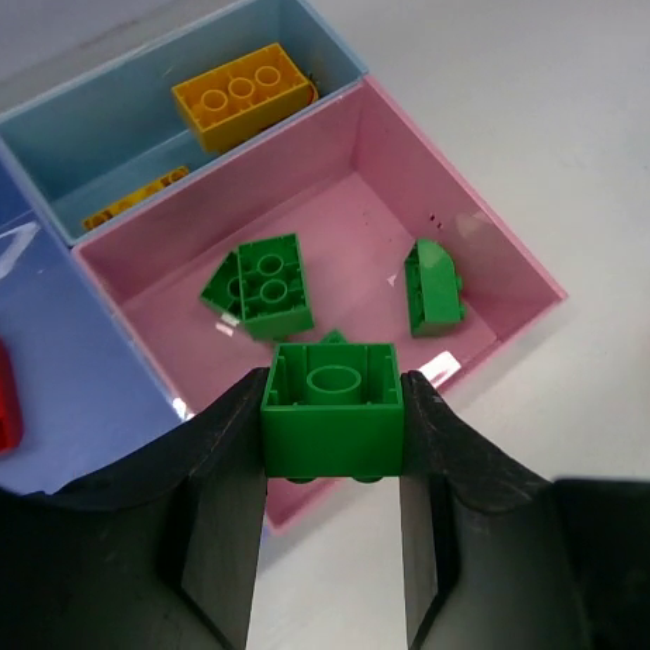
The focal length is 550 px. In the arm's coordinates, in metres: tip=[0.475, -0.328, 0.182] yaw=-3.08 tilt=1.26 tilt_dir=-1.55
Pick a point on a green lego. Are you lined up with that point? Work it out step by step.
Green lego: pixel (334, 403)
Spot straight below the gripper: (331, 383)
Gap right in the picture: about -0.001 m
Gap up in the picture: about -0.010 m
Picture right, in the arm's axes = (cos(yaw), sin(yaw)) = (cos(-3.08), sin(-3.08)) = (-0.998, -0.062)
Picture up, in the arm's axes = (-sin(yaw), cos(yaw)) = (0.062, -0.998)
Move = gap right * picture right + gap up * picture up = -0.001 * (-0.998, -0.062) + (-0.010) * (0.062, -0.998) = (0.000, 0.010) m
New position = tip + move = (0.475, -0.328) + (0.000, 0.010) = (0.475, -0.318) m
Distance to move = sqrt(0.000^2 + 0.010^2) = 0.010 m
Lined up (within 0.02 m)? 0.010 < 0.02, so yes
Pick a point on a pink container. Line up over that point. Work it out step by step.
Pink container: pixel (349, 177)
Spot straight below the gripper: (331, 383)
Gap right in the picture: about 0.022 m
Gap up in the picture: about 0.165 m
Picture right, in the arm's axes = (cos(yaw), sin(yaw)) = (cos(-3.08), sin(-3.08)) = (-0.998, -0.062)
Picture up, in the arm's axes = (-sin(yaw), cos(yaw)) = (0.062, -0.998)
Move = gap right * picture right + gap up * picture up = 0.022 * (-0.998, -0.062) + 0.165 * (0.062, -0.998) = (-0.012, -0.166) m
New position = tip + move = (0.475, -0.328) + (-0.012, -0.166) = (0.463, -0.494) m
Distance to move = sqrt((-0.012)^2 + (-0.166)^2) = 0.166 m
Lined up before moving (within 0.02 m)? 0.166 >= 0.02, so no
